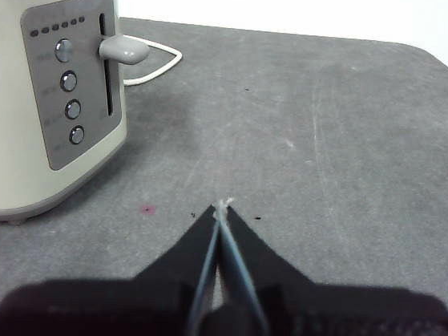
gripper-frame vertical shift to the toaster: Up by 4.6 centimetres
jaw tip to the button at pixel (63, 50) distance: 16.1 centimetres
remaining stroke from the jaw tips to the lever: 14.1 centimetres
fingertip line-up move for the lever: Left by 6.9 centimetres and up by 4.2 centimetres
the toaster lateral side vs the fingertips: Left
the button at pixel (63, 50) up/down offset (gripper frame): Up by 4.4 centimetres
